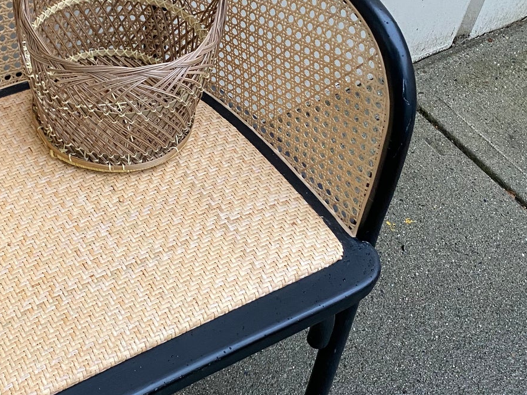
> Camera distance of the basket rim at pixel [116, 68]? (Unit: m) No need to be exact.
0.95 m.
